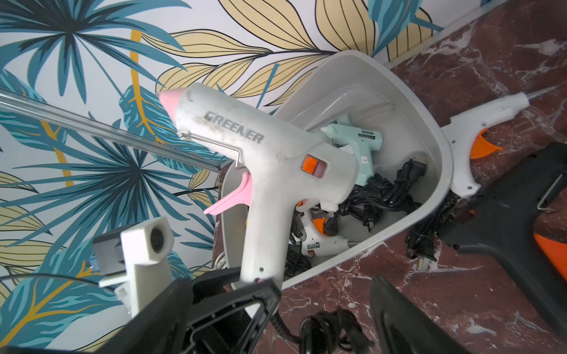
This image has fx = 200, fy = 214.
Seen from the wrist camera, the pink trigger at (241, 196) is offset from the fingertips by 32 mm to the left.
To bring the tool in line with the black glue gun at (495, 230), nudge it right.
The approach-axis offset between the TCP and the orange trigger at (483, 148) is 189 mm.
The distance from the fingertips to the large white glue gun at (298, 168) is 73 mm.
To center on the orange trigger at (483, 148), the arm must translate right.
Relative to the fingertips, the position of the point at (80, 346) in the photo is lower.
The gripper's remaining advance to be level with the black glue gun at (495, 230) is 113 mm.
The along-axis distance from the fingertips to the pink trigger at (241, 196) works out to 77 mm.
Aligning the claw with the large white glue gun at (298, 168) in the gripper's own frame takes 13 mm to the right and 28 mm up.
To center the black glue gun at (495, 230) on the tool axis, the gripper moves 242 mm to the right and 64 mm down.
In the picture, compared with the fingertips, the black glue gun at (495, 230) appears higher.
